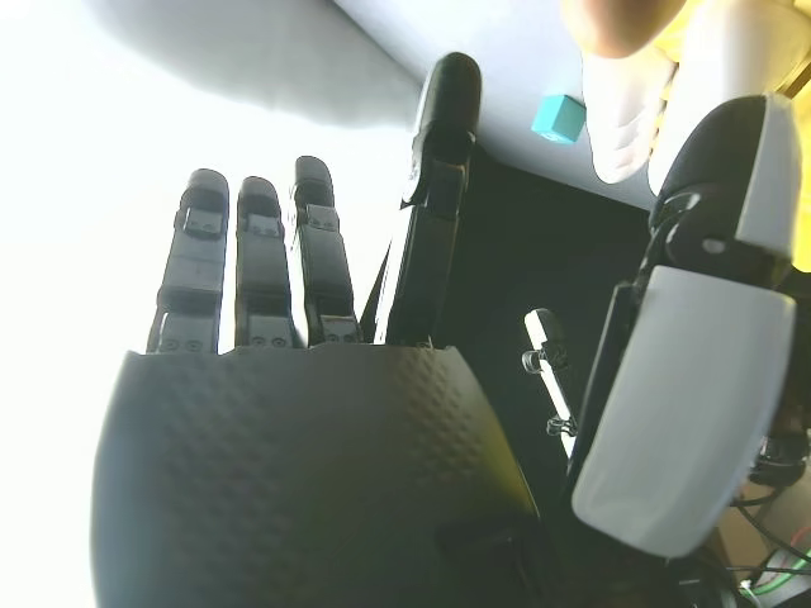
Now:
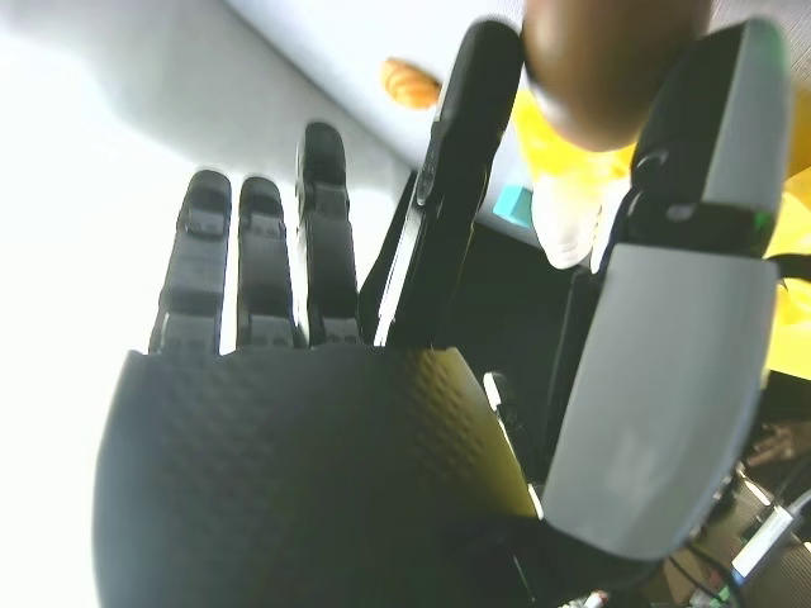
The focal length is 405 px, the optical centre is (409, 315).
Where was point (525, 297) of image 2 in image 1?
[568, 237]
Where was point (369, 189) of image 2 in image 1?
[389, 124]
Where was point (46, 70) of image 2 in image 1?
out of view
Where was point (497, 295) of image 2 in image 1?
[537, 238]
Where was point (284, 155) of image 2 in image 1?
[291, 82]
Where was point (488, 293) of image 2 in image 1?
[527, 236]
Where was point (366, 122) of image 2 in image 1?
[380, 39]
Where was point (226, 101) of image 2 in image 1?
[220, 18]
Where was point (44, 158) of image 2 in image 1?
[26, 87]
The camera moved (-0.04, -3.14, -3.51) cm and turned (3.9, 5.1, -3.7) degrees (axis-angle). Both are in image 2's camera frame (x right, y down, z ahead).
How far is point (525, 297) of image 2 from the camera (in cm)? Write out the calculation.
In image 1: (568, 237)
Lens distortion: small
Without the rotation = (568, 237) rotated by (-3.9, -5.1, 3.7) degrees = (530, 276)
Parallax in y = 276 − 297 = -21 px
Pixels from centre = 276 − 315 = -39 px
Depth = (focal length × move down − pixels from centre × move ahead) / parallax = (405 × (-3.14) − (-39) × (-3.51)) / (-21) = (-1271.7 − 136.89) / (-21) = -1408.59 / (-21) = 67.1 cm
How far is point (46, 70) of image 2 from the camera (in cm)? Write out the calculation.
In image 1: out of view, so can't triangulate
Depth by eye ≈ 21.9 cm
